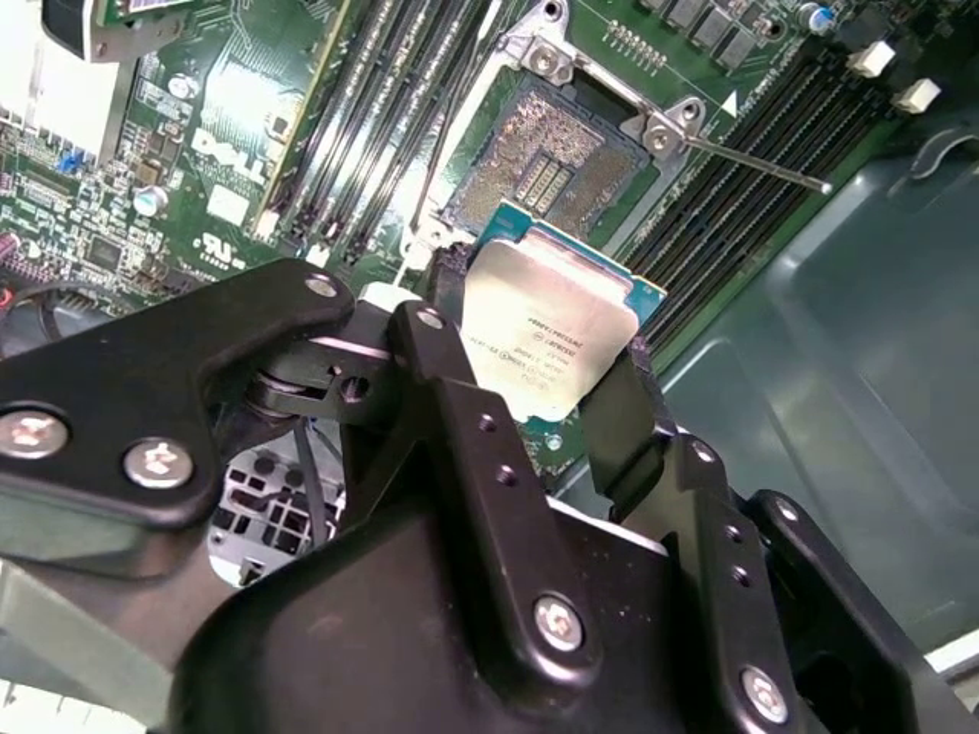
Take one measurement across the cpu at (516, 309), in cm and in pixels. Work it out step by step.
Physical size ≈ 4.2 cm
Opposite edges: (466, 279), (610, 366)
Size in pixels = √((610 - 466)² + (366 - 279)²) = 168 px
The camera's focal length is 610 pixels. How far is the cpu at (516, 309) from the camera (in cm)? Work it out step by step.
Depth = focal length · physical size / size in pixels = 610 · 4.2 / 168 = 15.2 cm
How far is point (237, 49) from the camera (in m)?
0.194
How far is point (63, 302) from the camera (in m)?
0.248
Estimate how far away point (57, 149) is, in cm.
21.3
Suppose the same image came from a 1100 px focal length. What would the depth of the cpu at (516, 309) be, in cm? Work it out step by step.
Depth = focal length · physical size / size in pixels = 1100 · 4.2 / 168 = 27.5 cm
